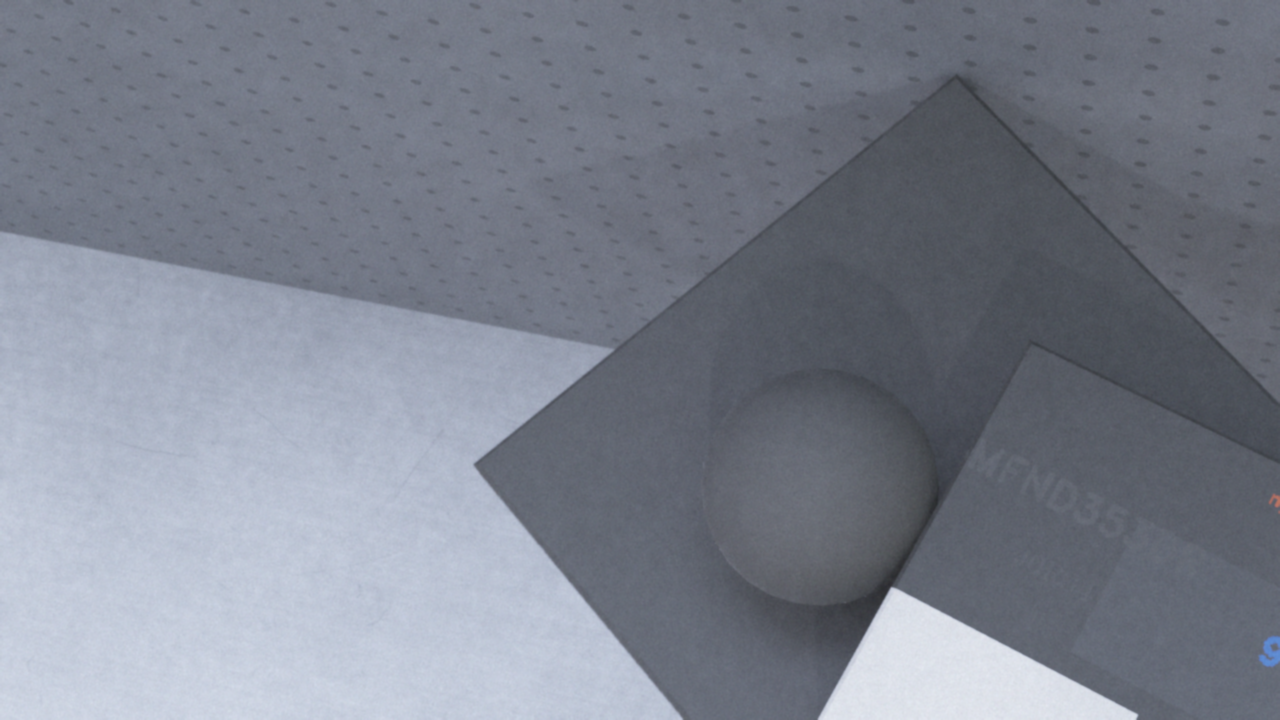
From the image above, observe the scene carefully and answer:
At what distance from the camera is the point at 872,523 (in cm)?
42.8

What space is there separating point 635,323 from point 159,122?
5.28 inches

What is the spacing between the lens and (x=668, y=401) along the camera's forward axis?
18.71 inches

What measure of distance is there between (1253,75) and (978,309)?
2.47 inches

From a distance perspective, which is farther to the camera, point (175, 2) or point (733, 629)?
point (175, 2)

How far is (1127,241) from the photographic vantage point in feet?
1.798

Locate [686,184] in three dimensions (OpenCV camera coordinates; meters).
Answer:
(0.010, -0.038, 0.579)

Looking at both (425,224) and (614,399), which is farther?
(425,224)

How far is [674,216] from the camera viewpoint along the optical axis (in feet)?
1.966

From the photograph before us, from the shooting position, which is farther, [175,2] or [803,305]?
[175,2]

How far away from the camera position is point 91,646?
69.9 cm

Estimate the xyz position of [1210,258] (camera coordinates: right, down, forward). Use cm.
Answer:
(11.8, -2.1, 54.6)

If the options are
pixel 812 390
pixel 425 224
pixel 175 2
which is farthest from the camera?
pixel 425 224

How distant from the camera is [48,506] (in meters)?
0.713

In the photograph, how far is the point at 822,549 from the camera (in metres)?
0.428

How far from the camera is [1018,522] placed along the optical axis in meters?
0.431

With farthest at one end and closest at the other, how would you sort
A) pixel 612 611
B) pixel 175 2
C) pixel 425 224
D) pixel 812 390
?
pixel 425 224 → pixel 175 2 → pixel 612 611 → pixel 812 390

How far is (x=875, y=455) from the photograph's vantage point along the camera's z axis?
0.428 m

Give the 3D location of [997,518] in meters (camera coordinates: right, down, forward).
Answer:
(0.058, 0.026, 0.432)

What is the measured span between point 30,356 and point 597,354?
0.158 metres

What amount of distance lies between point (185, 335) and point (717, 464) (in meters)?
0.319

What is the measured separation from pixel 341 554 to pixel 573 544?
23.9cm

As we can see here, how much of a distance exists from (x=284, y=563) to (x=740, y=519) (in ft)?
0.953
